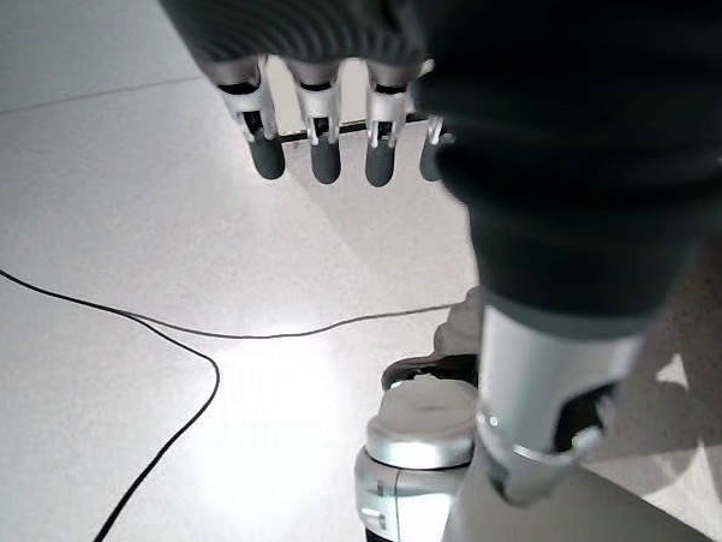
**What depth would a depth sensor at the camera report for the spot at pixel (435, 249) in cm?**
60.1 centimetres

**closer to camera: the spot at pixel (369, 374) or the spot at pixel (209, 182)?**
the spot at pixel (369, 374)

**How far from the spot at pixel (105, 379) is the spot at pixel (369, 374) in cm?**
43.9 centimetres

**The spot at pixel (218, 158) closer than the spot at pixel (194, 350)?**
nope

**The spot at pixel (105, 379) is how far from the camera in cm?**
59.3 centimetres

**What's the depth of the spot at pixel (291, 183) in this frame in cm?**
65.8 centimetres

